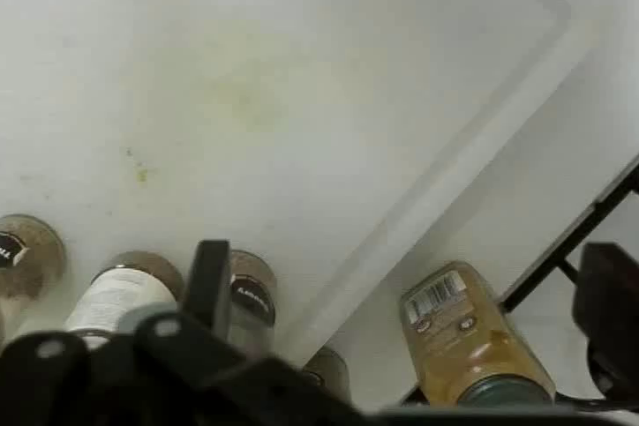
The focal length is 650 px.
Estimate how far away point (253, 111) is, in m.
0.30
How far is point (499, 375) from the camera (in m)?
0.27
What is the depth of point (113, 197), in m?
0.31
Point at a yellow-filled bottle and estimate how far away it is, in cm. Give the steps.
Pixel: (473, 338)
Edges: (419, 387), (511, 325)
Size in the image = √((511 − 419)² + (387 − 325)²) = 111 px
Actual size ≈ 5.1 cm
Distance from the camera = focal length × actual size / size in the image = 650 × 5.1 / 111 = 29.9 cm
